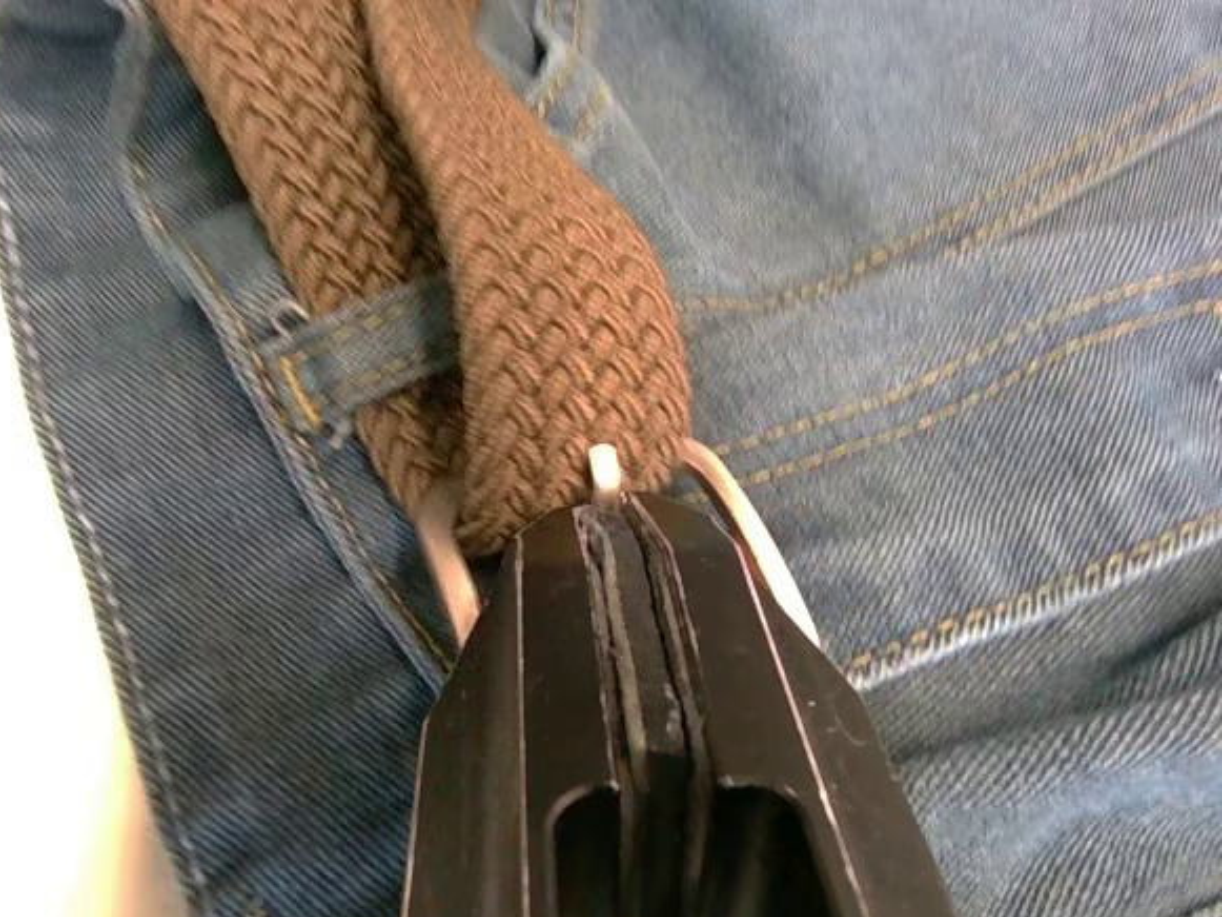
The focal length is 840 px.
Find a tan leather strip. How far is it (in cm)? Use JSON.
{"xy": [564, 314], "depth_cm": 9.7}
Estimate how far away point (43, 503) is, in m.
0.120
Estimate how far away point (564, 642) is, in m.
0.066
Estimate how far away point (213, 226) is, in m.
0.137
